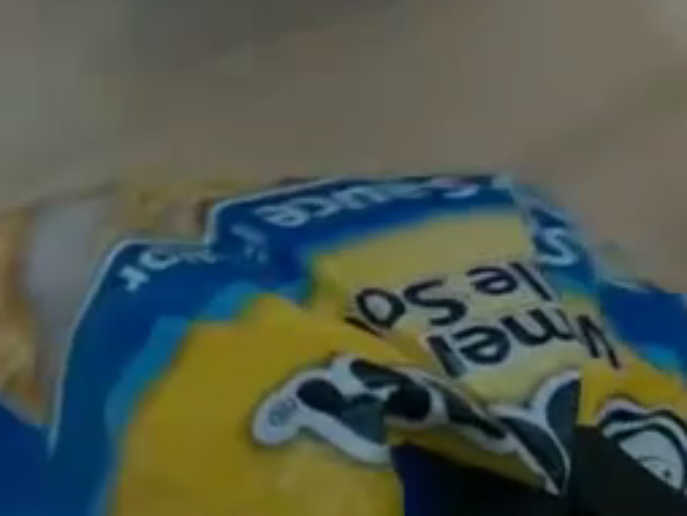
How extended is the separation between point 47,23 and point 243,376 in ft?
0.480

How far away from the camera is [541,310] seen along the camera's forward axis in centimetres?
10.4

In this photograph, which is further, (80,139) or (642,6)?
(642,6)

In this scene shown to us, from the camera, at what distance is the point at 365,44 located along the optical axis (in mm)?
230

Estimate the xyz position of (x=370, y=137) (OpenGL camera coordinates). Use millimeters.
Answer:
(8, 30, -227)

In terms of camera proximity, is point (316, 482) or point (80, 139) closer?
point (316, 482)

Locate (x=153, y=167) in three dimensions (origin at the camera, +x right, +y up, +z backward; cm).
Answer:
(-4.3, 2.1, -21.3)

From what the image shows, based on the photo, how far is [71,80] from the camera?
0.691ft

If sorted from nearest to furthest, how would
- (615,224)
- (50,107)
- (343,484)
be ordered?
1. (343,484)
2. (50,107)
3. (615,224)

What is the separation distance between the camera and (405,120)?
23.0 cm

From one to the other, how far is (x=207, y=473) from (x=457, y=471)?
25 millimetres

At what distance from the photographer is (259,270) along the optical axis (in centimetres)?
10.2

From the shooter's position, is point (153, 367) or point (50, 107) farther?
point (50, 107)

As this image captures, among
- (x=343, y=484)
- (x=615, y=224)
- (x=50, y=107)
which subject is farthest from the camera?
(x=615, y=224)

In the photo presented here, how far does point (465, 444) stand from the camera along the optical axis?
85mm

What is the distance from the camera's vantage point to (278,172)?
0.723 feet

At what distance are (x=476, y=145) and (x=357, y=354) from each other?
0.504 feet

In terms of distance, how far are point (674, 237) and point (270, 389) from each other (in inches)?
7.46

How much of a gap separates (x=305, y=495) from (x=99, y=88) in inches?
5.89

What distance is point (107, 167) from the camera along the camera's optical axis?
0.210 metres

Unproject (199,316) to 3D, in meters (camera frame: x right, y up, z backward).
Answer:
(-0.015, -0.006, -0.096)

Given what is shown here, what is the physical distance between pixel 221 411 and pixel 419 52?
6.40 inches

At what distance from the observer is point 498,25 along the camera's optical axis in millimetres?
241
